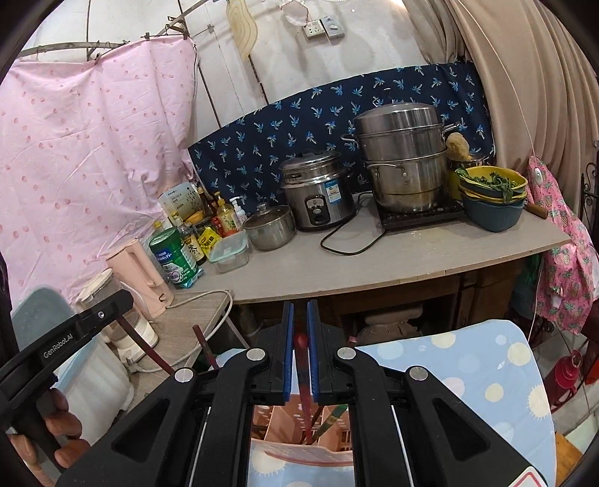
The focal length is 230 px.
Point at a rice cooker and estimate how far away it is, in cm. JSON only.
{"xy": [315, 178], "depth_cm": 74.3}
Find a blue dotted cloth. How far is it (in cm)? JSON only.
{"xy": [485, 362], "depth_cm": 26.8}
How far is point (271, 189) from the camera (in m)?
1.124
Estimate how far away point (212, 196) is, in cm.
110.6
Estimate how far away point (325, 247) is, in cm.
71.1
